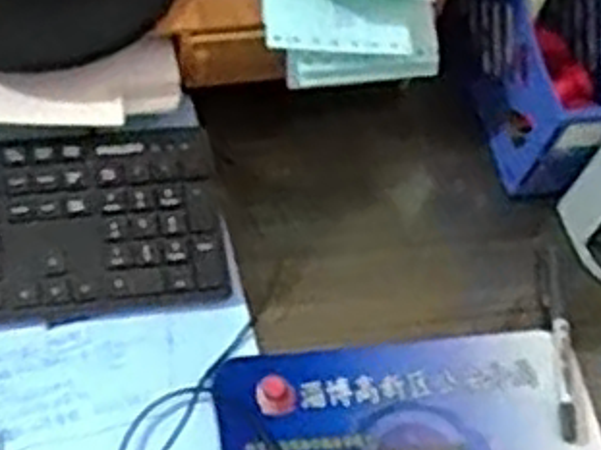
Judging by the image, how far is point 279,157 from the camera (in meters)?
0.812

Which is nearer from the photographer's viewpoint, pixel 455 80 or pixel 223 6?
pixel 223 6

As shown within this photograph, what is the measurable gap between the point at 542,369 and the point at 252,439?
7.65 inches

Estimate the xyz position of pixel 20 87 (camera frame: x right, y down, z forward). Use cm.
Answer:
(-18.1, -8.8, 70.2)

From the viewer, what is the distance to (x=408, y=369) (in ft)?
2.415

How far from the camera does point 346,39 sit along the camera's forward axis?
701 millimetres

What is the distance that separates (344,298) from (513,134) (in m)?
0.167

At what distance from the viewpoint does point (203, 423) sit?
2.238 ft

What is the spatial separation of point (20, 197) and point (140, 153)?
0.279 ft

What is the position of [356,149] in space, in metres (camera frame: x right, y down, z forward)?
(0.041, -0.056, 0.832)

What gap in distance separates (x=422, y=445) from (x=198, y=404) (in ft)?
0.457

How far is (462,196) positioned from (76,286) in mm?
301

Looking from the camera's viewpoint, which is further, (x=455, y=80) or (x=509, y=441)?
(x=455, y=80)

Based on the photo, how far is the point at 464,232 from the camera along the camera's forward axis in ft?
2.712

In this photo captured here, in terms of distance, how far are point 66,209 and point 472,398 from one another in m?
0.284

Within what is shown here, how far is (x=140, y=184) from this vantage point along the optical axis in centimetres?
73.3

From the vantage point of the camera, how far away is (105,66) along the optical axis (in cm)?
70.2

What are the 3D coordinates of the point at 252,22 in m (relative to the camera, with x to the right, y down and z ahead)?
(-0.031, -0.133, 0.723)

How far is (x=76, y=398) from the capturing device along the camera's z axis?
684 mm

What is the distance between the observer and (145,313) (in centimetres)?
71.0
